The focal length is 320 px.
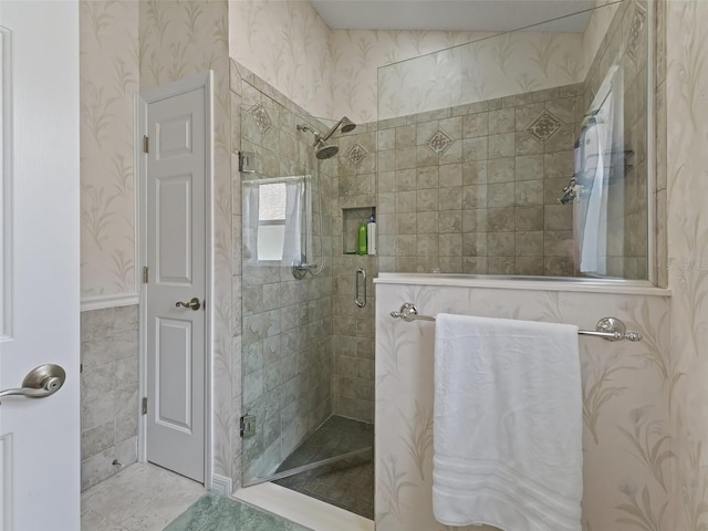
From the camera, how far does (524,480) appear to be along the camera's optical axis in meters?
1.00

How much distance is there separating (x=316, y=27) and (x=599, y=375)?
2.66 m

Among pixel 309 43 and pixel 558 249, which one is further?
pixel 309 43

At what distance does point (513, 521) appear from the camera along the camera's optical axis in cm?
104

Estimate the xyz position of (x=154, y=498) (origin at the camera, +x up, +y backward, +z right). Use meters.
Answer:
(-1.14, -1.56, -0.98)

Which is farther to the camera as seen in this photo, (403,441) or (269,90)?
(269,90)

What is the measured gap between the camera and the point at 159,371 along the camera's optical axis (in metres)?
1.81

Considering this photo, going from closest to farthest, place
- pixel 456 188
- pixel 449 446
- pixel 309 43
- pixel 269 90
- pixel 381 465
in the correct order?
pixel 449 446
pixel 381 465
pixel 456 188
pixel 269 90
pixel 309 43

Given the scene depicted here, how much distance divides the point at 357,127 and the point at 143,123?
4.33 feet

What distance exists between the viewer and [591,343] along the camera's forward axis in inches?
39.5

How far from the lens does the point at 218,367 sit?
1.64 meters

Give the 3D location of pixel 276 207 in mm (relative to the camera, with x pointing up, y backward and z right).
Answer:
(340, -1858, -456)

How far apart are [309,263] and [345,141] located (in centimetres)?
89

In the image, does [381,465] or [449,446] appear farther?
[381,465]

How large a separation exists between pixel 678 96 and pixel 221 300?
1.85 m

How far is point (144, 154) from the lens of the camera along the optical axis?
6.04ft

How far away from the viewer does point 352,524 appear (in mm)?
1428

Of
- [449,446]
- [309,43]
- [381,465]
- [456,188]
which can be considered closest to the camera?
[449,446]

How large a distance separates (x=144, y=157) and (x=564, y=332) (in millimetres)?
2216

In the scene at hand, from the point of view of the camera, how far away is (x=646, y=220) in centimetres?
102

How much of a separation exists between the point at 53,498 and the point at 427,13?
9.19ft

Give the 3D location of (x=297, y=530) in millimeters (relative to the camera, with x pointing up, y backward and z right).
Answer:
(-1159, -1389, -249)

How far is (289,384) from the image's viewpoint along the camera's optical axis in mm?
1958
